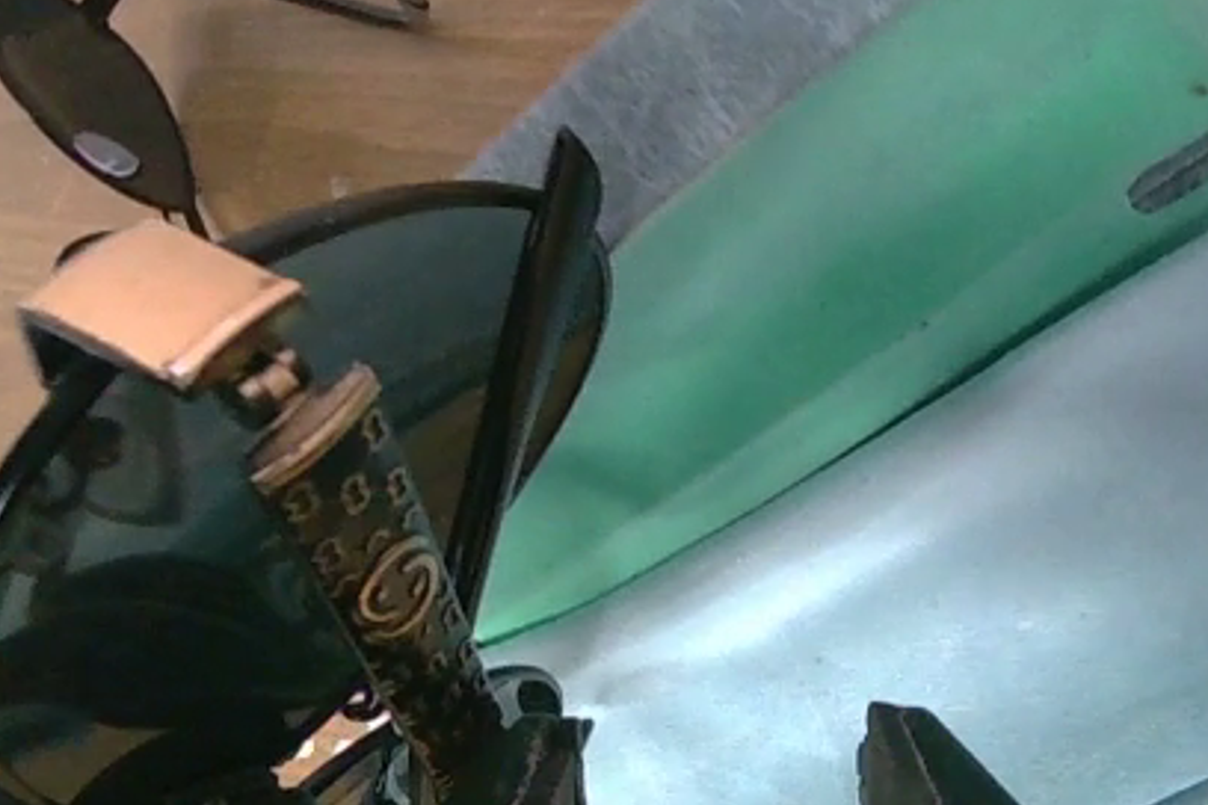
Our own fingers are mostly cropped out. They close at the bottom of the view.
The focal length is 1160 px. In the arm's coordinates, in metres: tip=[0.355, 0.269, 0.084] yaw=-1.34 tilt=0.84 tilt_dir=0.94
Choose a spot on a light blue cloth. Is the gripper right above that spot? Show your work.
Light blue cloth: pixel (1067, 548)
Going straight down, the gripper lands at: (1014, 692)
Error right in the picture ≈ 0.008 m
Error up in the picture ≈ 0.019 m
Picture right, in the arm's axes = (cos(yaw), sin(yaw)) = (cos(-1.34), sin(-1.34)) = (0.229, -0.973)
Picture up, in the arm's axes = (-sin(yaw), cos(yaw)) = (0.973, 0.229)
Move = error right × picture right + error up × picture up = 0.008 × (0.229, -0.973) + 0.019 × (0.973, 0.229) = (0.020, -0.003) m
Target = tip + move = (0.355, 0.269) + (0.020, -0.003) = (0.375, 0.266) m
Distance to move = √(0.020² + (-0.003)²) = 0.02022 m
Lined up (within 0.02 m)? 0.02022 ≥ 0.02, so no
